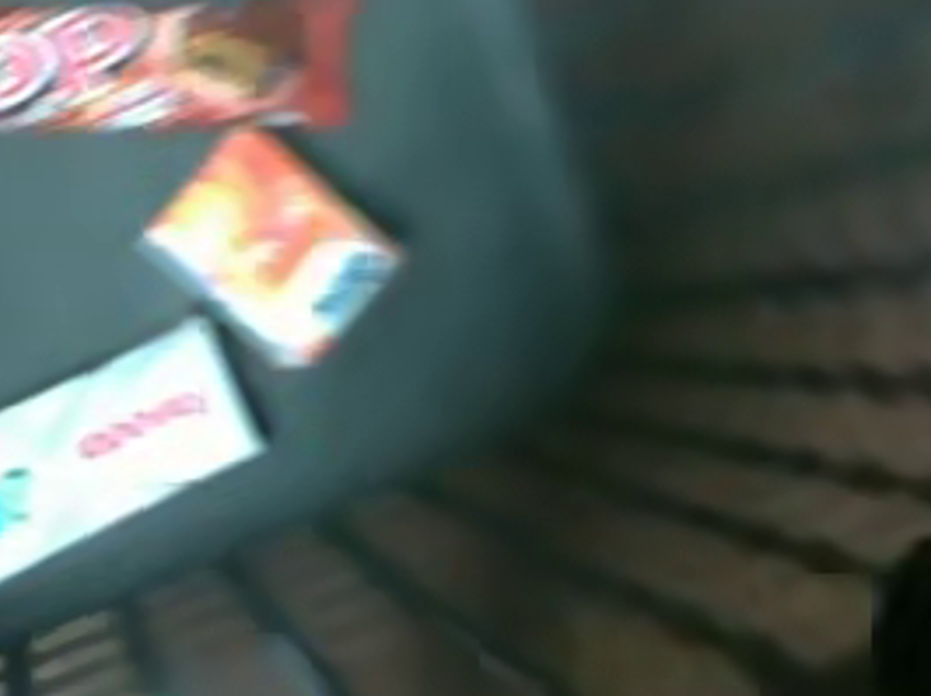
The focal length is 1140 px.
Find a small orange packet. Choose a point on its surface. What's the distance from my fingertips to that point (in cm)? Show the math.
Where the fingertips would meet: at (309, 600), depth ≈ 9.5 cm
Small orange packet: at (267, 250), depth ≈ 39.4 cm
Forward = object depth − fingertip depth = 39.4 − 9.5 = 29.9 cm
Right of the fingertips ≈ -1.7 cm
Down from the fingertips ≈ -1.6 cm
Straight-line distance = √(forward² + right² + down²) = √(29.9² + (-1.7)² + (-1.6)²) = 30.0 cm
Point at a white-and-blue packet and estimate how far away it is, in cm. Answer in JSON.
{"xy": [50, 480], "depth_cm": 37.2}
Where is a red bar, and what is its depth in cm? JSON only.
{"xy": [96, 68], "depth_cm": 39.7}
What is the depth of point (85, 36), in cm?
39.7
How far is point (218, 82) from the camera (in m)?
0.410
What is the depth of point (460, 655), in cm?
26.6
